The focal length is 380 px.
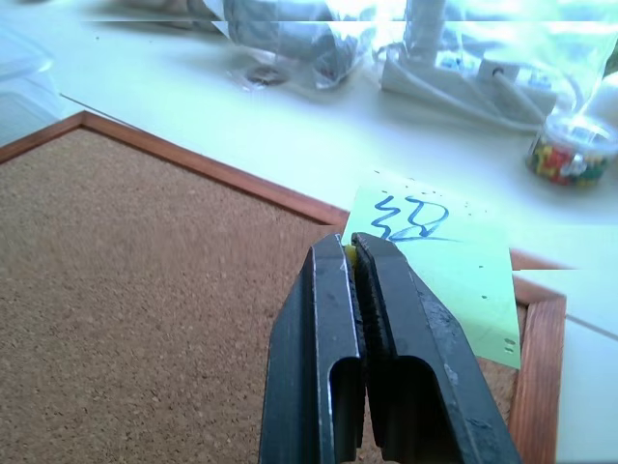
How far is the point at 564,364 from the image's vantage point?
186 mm

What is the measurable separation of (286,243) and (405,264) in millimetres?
157

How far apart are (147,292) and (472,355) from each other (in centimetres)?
17.8

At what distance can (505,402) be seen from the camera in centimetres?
16.3

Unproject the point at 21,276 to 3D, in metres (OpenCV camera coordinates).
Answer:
(-0.155, 0.024, 0.204)

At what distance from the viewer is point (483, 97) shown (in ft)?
1.212

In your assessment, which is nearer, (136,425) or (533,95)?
(136,425)

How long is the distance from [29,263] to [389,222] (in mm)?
203

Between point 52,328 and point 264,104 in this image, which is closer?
point 52,328

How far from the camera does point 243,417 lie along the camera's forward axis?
0.514 feet

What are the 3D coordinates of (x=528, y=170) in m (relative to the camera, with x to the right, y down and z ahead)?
(0.188, -0.052, 0.316)

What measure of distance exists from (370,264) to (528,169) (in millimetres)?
301

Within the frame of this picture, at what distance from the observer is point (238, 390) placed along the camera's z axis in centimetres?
16.5

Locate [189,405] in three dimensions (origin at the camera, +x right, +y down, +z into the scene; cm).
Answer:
(-4.9, 7.3, 15.9)

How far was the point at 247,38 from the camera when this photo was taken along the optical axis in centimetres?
42.8

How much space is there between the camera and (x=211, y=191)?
26.5 cm

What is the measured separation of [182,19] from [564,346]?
0.555 meters

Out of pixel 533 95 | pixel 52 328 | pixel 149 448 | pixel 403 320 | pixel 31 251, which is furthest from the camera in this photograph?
pixel 533 95

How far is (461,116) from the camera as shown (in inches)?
14.96

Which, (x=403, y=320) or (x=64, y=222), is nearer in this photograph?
(x=403, y=320)

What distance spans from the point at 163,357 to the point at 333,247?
4.98 inches

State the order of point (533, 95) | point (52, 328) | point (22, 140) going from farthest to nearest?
point (533, 95), point (22, 140), point (52, 328)

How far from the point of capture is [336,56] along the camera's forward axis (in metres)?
0.395
